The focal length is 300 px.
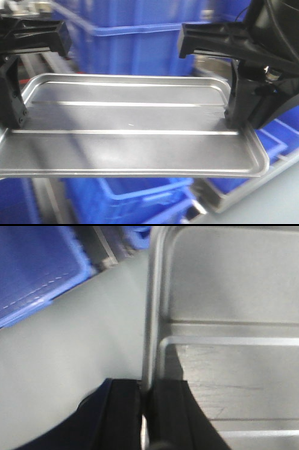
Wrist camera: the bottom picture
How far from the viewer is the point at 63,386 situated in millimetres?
981

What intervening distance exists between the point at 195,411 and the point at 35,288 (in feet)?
2.56

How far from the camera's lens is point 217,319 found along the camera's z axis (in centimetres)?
13.4

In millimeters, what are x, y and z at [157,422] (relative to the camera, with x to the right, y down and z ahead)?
(2, 25, 88)

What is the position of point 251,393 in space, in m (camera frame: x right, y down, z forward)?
(0.051, 0.028, 0.152)

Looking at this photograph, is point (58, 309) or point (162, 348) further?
point (58, 309)

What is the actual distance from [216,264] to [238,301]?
20 millimetres

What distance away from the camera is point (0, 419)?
3.155ft

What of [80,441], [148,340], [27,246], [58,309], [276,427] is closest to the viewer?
[80,441]

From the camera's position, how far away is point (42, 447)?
2.69 inches

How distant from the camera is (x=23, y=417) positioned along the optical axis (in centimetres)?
94.4

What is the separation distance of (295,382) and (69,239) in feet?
1.58

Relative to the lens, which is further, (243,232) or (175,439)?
(243,232)

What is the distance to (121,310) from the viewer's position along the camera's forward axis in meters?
1.00

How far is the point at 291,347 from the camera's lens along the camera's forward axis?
144 millimetres

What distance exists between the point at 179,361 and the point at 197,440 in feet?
0.20

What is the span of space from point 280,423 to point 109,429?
115 millimetres

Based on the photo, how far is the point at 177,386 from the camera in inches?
4.15

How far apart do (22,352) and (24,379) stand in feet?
0.30

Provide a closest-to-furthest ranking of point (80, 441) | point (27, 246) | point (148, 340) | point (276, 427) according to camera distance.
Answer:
point (80, 441), point (148, 340), point (276, 427), point (27, 246)

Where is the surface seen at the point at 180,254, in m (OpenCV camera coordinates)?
(0.013, -0.034, 0.122)

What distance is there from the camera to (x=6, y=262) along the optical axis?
0.76 m

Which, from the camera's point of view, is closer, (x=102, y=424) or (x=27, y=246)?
(x=102, y=424)
